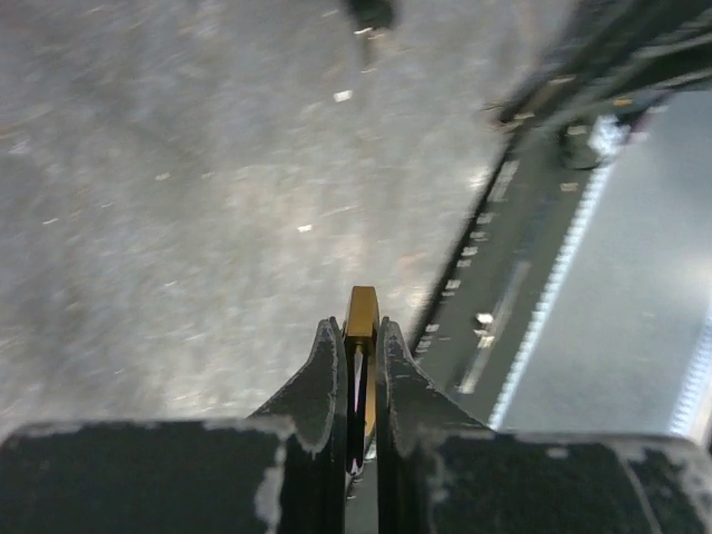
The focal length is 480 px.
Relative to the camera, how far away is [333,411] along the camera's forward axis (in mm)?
79

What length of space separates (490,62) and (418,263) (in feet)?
0.610

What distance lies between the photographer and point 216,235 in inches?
12.10

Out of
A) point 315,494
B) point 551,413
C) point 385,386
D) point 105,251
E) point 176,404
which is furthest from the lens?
point 551,413

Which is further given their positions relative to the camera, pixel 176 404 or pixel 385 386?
pixel 176 404

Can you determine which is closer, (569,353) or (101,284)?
(101,284)

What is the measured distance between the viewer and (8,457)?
33 mm

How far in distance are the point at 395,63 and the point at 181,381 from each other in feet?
0.889

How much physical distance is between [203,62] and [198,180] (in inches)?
2.79

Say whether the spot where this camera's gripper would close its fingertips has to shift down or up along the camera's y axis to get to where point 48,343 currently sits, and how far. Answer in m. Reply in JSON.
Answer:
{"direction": "down", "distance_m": 0.023}

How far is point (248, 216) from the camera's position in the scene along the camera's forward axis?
12.48 inches

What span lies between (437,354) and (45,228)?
0.295 metres

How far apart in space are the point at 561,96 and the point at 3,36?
10.53 inches

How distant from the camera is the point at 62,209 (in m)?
0.264

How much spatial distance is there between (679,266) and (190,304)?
608 millimetres

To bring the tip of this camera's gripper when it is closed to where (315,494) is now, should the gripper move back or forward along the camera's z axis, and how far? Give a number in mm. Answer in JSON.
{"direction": "back", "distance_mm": 99}

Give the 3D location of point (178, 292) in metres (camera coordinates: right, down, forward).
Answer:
(-0.109, 0.015, 0.299)

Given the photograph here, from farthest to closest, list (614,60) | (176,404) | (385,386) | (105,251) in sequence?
(176,404), (105,251), (614,60), (385,386)

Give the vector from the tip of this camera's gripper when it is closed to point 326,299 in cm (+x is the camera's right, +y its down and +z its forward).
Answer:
(-2.4, 0.5, 20.3)

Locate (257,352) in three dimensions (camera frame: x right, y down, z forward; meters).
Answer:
(-0.067, 0.058, 0.329)

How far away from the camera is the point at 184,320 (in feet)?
0.991

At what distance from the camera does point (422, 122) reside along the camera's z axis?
382 millimetres

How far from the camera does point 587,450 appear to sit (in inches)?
1.26

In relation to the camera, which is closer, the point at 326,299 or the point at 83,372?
the point at 83,372

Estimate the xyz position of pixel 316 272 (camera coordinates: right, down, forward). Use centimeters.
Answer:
(-2.8, 0.4, 34.7)

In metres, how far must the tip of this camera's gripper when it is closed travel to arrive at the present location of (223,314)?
0.188

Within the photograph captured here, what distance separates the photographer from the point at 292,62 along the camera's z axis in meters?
0.322
